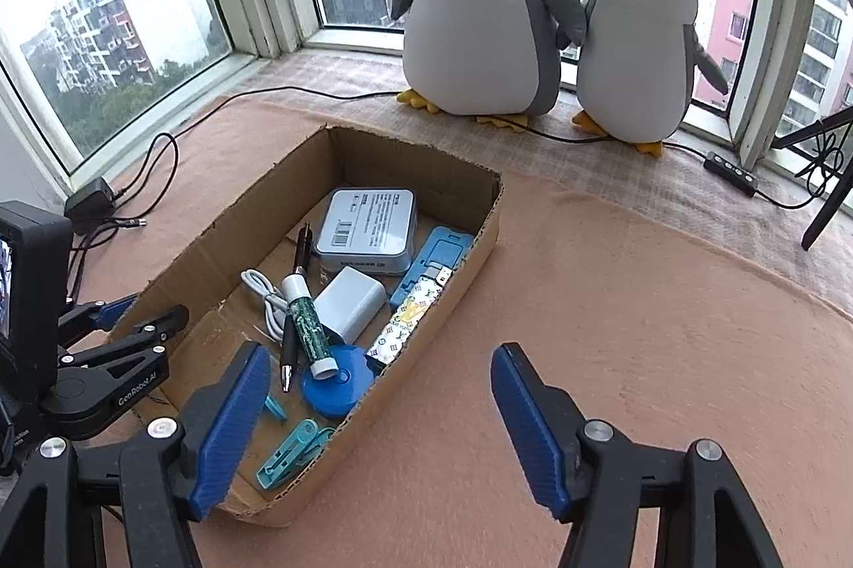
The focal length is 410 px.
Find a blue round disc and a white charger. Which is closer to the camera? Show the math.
Blue round disc: pixel (335, 396), depth ≈ 22.8 cm
White charger: pixel (353, 298), depth ≈ 26.5 cm
Comparison: 22.8 < 26.5
Closer: blue round disc
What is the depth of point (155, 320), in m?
0.235
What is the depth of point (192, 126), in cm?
52.5
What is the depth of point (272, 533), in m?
0.194
